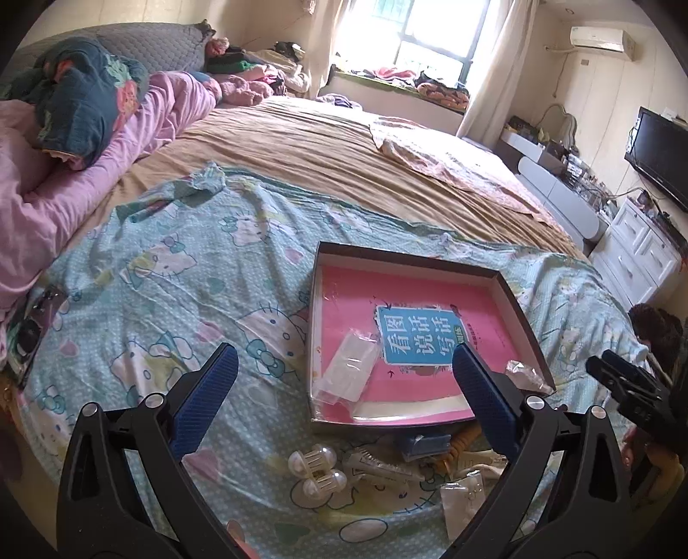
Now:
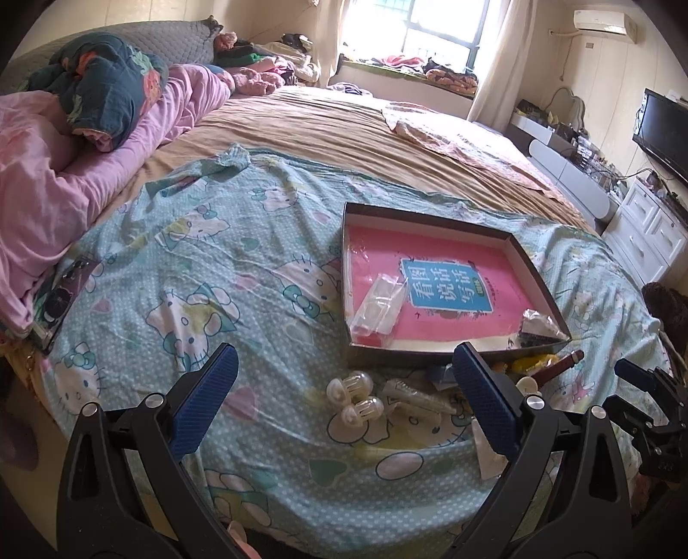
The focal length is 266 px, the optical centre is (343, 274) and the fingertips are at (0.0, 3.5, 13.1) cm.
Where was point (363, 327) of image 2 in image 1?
[329, 393]
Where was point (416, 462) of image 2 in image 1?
[380, 528]
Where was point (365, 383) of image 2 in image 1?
[327, 458]
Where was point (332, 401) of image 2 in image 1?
[293, 473]
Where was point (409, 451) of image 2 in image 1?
[373, 517]
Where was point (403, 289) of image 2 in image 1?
[375, 346]
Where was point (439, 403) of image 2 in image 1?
[407, 473]
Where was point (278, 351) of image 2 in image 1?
[240, 415]
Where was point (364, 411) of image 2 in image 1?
[325, 487]
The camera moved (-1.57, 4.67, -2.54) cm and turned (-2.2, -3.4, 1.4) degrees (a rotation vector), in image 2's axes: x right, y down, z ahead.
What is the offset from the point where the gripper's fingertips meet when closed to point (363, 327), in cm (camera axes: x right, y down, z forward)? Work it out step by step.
Same point in image 1: (329, 393)
Lens distortion: too large to triangulate
Estimated depth ≈ 24.8 cm
Right of the camera = (x - centre x) · depth / focal length = (363 - 343) · 24.8 / 266 = 1.9 cm
Down from the camera = (y - centre y) · depth / focal length = (327 - 274) · 24.8 / 266 = 4.9 cm
Offset = (right, down, depth) - fingertips = (1.9, 4.9, 24.8) - (0.0, 3.5, 13.1) = (1.9, 1.4, 11.7) cm
Between the fingers? no
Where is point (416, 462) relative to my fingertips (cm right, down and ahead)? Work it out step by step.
Same point in image 1: (380, 528)
Lens distortion: too large to triangulate
Estimated depth ≈ 16.8 cm
Right of the camera ≈ 5.9 cm
Down from the camera ≈ 15.1 cm
Offset = (right, down, depth) - fingertips = (5.9, 15.1, 16.8) - (0.0, 3.5, 13.1) = (5.9, 11.6, 3.7) cm
Between the fingers? no
